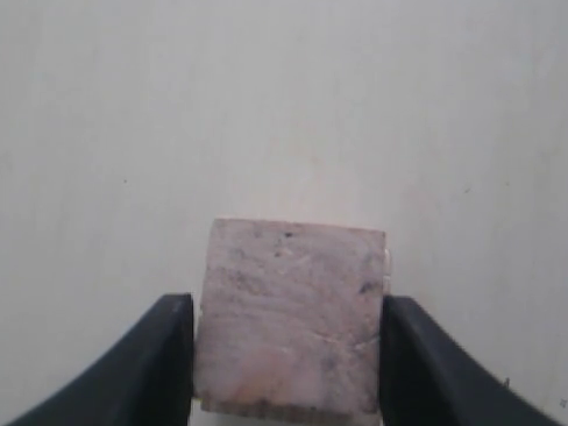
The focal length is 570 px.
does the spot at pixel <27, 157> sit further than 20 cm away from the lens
yes
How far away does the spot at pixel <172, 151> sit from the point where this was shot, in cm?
About 37.2 cm from the camera.
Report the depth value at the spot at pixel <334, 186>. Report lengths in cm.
Somewhere near 36.1 cm.
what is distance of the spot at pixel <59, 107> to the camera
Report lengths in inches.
That's 15.1 in.
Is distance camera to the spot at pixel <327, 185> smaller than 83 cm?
yes
